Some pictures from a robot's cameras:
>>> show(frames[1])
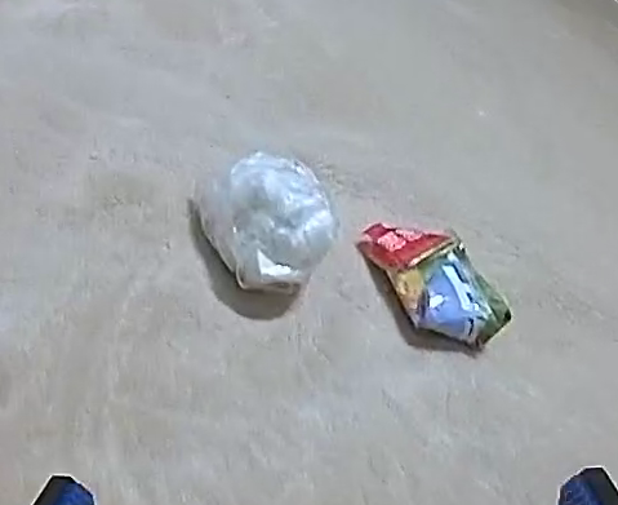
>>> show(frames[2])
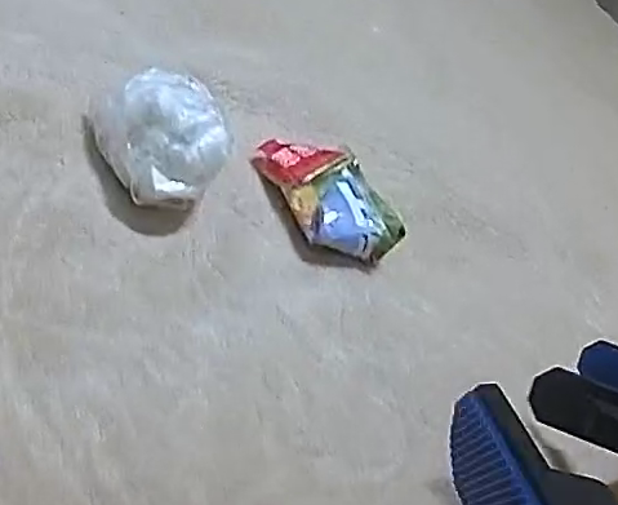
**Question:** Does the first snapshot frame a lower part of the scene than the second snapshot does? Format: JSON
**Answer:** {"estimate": "no"}

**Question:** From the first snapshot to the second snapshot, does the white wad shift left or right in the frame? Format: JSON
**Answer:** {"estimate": "left"}

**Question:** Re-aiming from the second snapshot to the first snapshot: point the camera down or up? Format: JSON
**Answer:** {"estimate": "up"}

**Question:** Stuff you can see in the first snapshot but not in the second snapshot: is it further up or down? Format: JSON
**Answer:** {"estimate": "up"}

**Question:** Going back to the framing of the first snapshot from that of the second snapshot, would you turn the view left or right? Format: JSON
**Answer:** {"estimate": "left"}

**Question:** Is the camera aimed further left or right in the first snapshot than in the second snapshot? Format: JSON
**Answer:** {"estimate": "left"}

